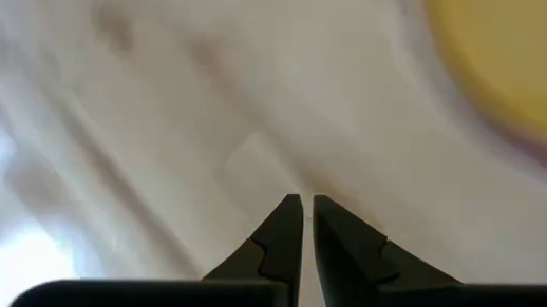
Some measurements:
Tell me how to nudge the arm so it's aiming right at the yellow bowl @ 528,50. (in cm) Answer: right 9.2 cm, up 5.0 cm
Would the yellow bowl @ 528,50 remain out ahead of the end effector after it moves 12 cm forward? Answer: no
